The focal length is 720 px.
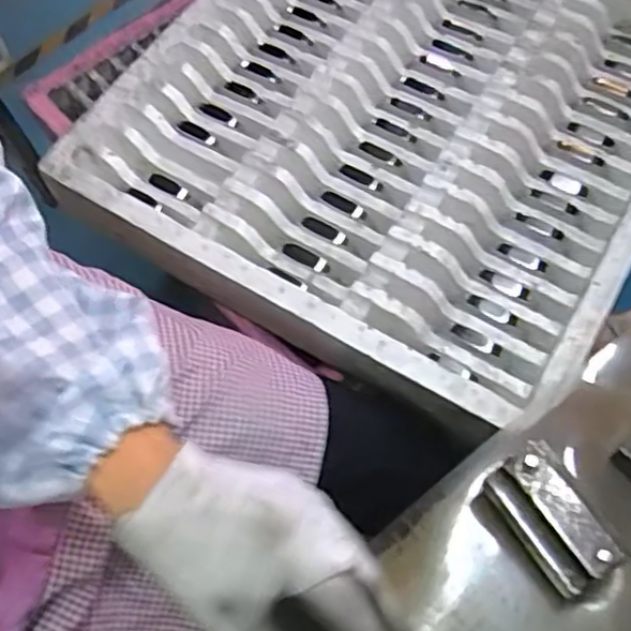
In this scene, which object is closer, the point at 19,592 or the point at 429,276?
the point at 19,592

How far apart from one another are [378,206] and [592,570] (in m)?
0.438

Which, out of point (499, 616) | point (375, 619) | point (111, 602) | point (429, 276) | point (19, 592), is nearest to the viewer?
point (375, 619)

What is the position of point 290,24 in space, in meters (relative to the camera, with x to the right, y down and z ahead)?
(-0.029, -0.347, 0.830)

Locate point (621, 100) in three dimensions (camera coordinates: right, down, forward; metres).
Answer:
(0.335, -0.237, 0.778)

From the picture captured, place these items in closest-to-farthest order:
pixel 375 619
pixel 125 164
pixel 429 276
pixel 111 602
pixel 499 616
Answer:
pixel 375 619 < pixel 499 616 < pixel 111 602 < pixel 429 276 < pixel 125 164

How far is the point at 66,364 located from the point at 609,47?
29.41 inches

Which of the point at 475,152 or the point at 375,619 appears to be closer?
the point at 375,619

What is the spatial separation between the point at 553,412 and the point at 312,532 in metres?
0.187

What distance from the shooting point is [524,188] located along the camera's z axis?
0.718 meters

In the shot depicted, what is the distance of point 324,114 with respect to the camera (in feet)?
2.425

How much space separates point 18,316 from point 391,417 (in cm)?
36.2

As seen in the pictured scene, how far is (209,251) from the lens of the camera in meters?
0.664

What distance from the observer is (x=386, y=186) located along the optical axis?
730mm

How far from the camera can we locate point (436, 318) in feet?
2.147

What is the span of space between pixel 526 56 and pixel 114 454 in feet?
2.101

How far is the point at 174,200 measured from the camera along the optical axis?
72.8 cm

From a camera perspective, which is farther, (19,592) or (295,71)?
(295,71)

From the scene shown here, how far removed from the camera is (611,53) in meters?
0.818

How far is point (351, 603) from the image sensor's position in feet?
1.052

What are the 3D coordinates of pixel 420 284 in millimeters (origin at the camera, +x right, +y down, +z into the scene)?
(95, -30, 650)

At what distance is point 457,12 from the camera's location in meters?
0.842

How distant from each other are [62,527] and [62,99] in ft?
2.035
